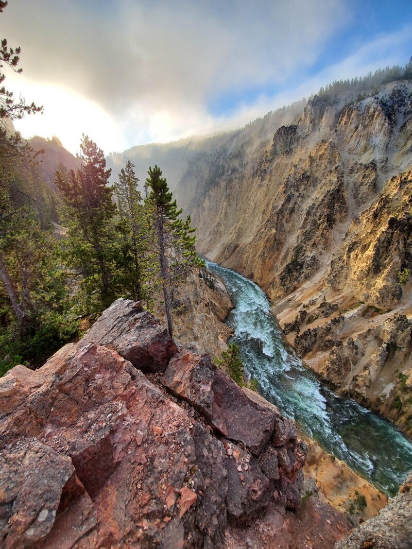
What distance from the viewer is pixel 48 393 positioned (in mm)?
6781

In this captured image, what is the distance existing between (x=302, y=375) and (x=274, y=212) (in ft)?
124

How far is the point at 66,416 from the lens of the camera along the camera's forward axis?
6.60 metres

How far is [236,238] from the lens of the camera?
68375mm

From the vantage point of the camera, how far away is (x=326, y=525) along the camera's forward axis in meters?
7.77

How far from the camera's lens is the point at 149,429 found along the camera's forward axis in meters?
6.90

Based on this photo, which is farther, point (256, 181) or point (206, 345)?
point (256, 181)

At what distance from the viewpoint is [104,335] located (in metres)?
10.7

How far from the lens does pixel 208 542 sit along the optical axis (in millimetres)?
5828

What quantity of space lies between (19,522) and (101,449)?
183cm

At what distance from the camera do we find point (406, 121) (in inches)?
1603

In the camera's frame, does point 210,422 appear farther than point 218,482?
Yes

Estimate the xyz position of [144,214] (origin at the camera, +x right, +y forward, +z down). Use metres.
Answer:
(-5.48, 20.61, -5.35)

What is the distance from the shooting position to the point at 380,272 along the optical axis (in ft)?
79.2

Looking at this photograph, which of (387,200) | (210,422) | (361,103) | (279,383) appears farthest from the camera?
(361,103)

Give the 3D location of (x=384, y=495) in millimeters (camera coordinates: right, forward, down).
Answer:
(9123, 11789, 11276)

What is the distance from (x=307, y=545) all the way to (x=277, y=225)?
47482mm

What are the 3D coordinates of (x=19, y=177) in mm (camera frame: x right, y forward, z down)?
(-36327, 45000, -18790)

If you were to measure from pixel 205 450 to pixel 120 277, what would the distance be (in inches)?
484

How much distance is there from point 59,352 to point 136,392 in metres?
5.95

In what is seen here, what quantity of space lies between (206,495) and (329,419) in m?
16.5

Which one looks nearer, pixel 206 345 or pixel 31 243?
pixel 31 243

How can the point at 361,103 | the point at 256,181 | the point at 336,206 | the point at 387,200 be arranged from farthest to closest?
the point at 256,181 → the point at 361,103 → the point at 336,206 → the point at 387,200
